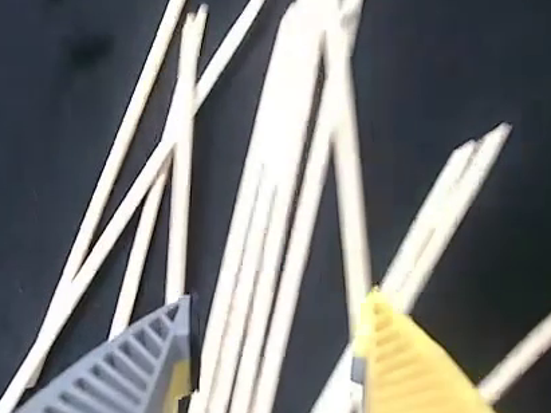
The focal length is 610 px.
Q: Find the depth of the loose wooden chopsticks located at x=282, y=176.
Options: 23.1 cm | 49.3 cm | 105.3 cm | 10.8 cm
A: 23.1 cm
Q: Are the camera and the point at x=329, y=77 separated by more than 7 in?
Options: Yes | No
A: Yes
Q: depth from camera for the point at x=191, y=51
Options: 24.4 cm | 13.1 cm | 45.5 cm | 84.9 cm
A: 24.4 cm
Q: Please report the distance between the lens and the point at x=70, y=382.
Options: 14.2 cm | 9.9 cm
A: 9.9 cm
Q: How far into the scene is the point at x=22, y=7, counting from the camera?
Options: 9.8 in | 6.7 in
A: 9.8 in
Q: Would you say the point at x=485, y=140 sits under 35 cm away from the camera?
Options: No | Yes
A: Yes
